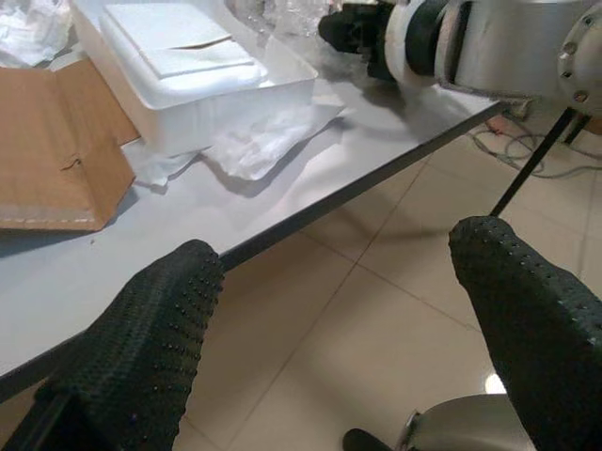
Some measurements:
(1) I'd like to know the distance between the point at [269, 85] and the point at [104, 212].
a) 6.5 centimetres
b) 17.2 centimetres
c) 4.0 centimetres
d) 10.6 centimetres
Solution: d
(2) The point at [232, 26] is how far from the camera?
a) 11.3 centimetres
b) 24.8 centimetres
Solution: b
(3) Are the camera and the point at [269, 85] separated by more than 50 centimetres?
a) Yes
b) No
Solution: b
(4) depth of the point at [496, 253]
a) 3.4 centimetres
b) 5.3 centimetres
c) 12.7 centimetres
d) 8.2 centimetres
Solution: d
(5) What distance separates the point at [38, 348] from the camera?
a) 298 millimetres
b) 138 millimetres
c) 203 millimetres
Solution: b
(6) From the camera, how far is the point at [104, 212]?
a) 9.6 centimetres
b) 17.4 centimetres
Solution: b
